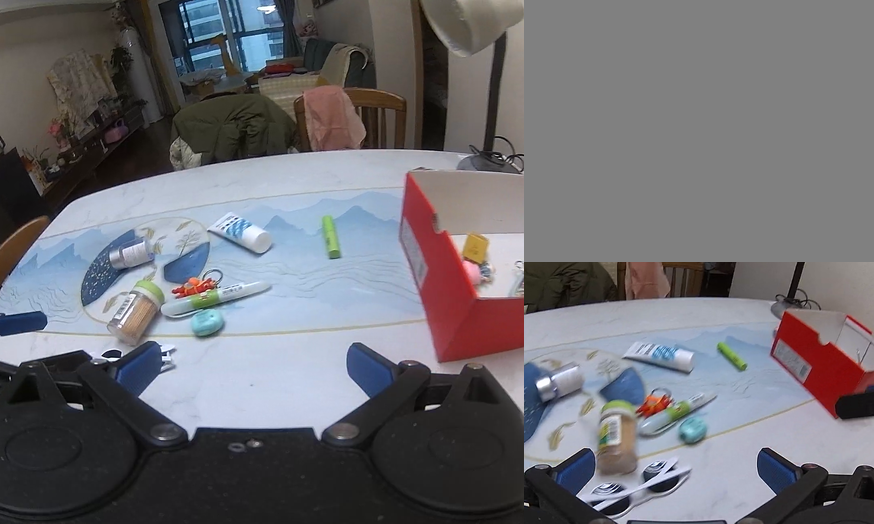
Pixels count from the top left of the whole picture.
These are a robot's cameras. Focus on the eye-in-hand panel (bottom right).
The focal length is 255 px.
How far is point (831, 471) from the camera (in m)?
0.308
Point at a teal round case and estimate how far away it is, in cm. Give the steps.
Position in the image: (693, 430)
Endpoints: (677, 434), (706, 426)
Span in pixels = sqrt((706 - 677)^2 + (434 - 426)^2) = 30 px
Actual span: about 3.9 cm
Depth = focal length * actual span / span in pixels = 255 * 3.9 / 30 = 33.1 cm
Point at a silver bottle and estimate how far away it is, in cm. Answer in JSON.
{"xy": [561, 381], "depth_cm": 33.7}
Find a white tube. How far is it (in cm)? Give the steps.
Position in the image: (661, 356)
Endpoints: (657, 366), (662, 345)
Span in pixels = sqrt((662 - 657)^2 + (366 - 345)^2) = 22 px
Actual span: about 3.8 cm
Depth = focal length * actual span / span in pixels = 255 * 3.8 / 22 = 44.0 cm
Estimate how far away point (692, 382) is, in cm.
42.5
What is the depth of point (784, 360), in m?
0.492
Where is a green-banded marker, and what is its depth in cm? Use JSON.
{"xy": [676, 415], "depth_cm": 34.1}
